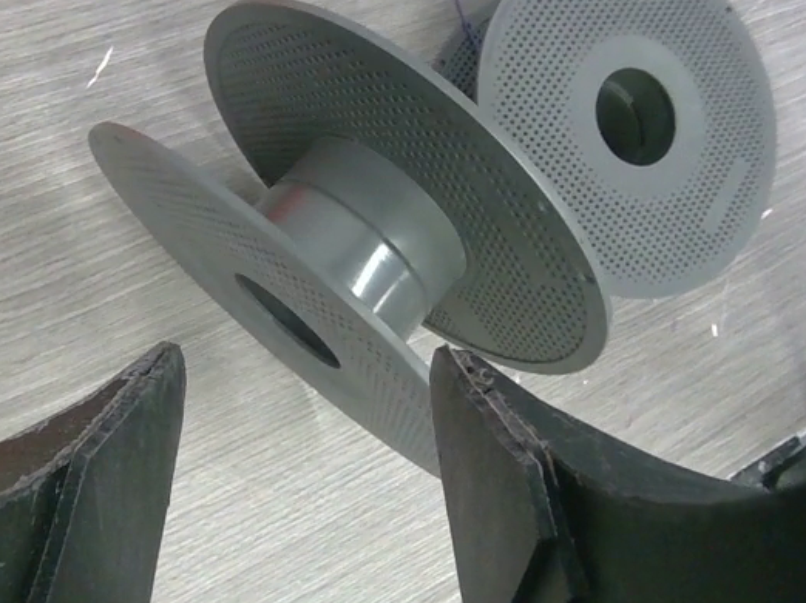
The upright spool @ (363, 222), relative to the gripper: left side or right side? right
Suppose you drive the end effector forward by 100 millimetres. Would you still come up short of the upright spool @ (363, 222)? Yes or no? no
